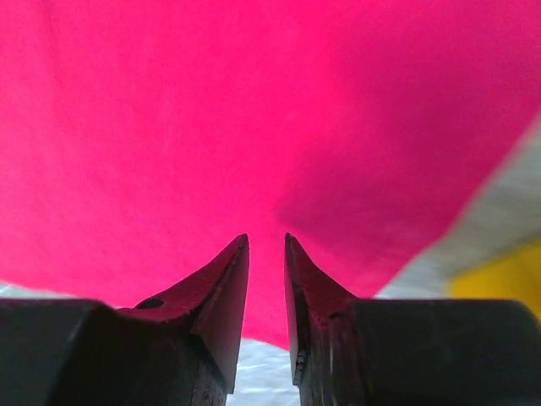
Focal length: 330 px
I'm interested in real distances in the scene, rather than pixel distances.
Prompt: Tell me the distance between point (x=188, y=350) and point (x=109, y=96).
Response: approx. 11.9 centimeters

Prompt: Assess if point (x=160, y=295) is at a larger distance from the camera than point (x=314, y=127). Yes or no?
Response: no

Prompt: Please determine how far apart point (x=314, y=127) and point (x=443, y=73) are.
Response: approx. 5.3 centimeters

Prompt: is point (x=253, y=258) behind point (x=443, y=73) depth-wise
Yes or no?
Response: yes

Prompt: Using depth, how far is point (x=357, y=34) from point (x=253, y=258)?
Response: approx. 13.0 centimeters

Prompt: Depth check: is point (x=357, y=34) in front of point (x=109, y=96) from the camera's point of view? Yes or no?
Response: yes

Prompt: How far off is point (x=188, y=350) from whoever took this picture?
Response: approx. 6.2 centimeters

